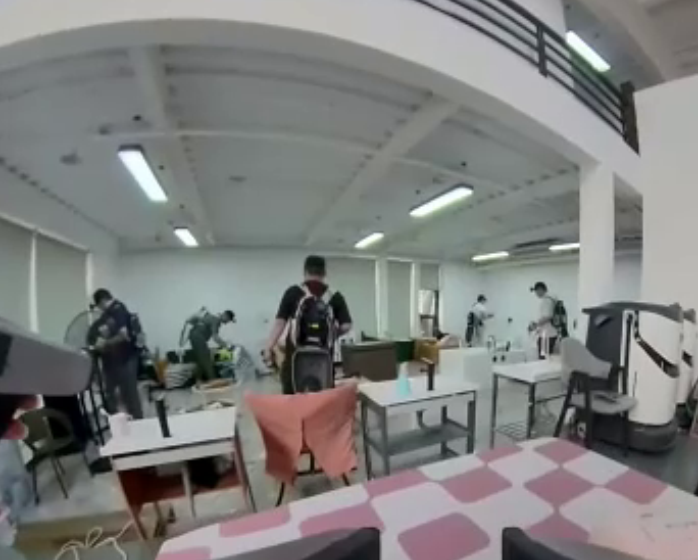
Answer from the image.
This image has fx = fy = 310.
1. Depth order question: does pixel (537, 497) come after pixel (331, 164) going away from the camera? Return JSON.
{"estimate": false}
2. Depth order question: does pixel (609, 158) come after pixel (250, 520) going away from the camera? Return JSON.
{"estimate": true}
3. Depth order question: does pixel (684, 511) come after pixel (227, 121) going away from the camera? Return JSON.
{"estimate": false}
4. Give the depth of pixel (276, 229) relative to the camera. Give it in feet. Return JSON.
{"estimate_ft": 20.3}
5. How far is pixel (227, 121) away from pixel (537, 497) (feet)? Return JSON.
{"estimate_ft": 10.8}
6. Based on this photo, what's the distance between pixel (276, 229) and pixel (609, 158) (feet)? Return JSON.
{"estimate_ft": 17.5}
